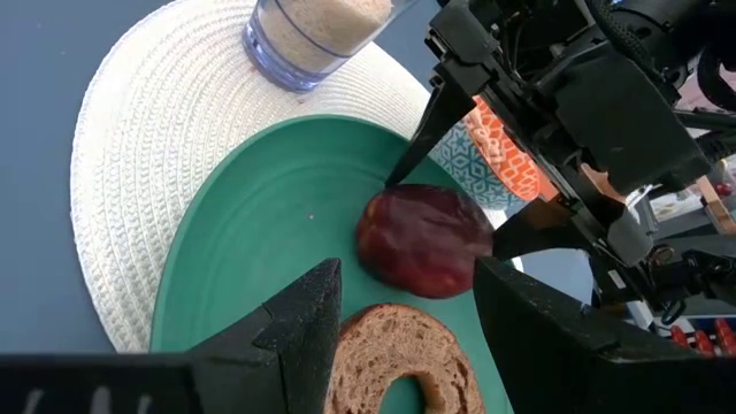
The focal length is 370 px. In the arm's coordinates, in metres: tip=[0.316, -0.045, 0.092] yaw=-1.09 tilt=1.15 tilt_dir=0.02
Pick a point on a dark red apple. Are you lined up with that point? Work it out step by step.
Dark red apple: pixel (422, 240)
Where the gripper would land if lowered vertically: (242, 341)
Error right in the image ≈ 0.067 m
Error up in the image ≈ 0.057 m
Image right, in the arm's axes = (cos(yaw), sin(yaw)) = (cos(-1.09), sin(-1.09)) = (0.462, -0.887)
Image up, in the arm's axes = (-sin(yaw), cos(yaw)) = (0.887, 0.462)
Move = error right · image right + error up · image up = 0.067 · (0.462, -0.887) + 0.057 · (0.887, 0.462) = (0.082, -0.033) m
Target = tip + move = (0.316, -0.045) + (0.082, -0.033) = (0.398, -0.078) m
Length of the move = √(0.082² + (-0.033)²) = 0.088 m
Lined up (within 0.02 m)? 0.088 ≥ 0.02, so no
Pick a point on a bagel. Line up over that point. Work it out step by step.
Bagel: pixel (399, 359)
Where the gripper would land if lowered vertically: (242, 341)
Error right in the image ≈ 0.071 m
Error up in the image ≈ -0.001 m
Image right, in the arm's axes = (cos(yaw), sin(yaw)) = (cos(-1.09), sin(-1.09)) = (0.462, -0.887)
Image up, in the arm's axes = (-sin(yaw), cos(yaw)) = (0.887, 0.462)
Move = error right · image right + error up · image up = 0.071 · (0.462, -0.887) + (-0.001) · (0.887, 0.462) = (0.032, -0.063) m
Target = tip + move = (0.316, -0.045) + (0.032, -0.063) = (0.348, -0.108) m
Length of the move = √(0.032² + (-0.063)²) = 0.071 m
Already lined up (within 0.02 m)? 0.071 ≥ 0.02, so no
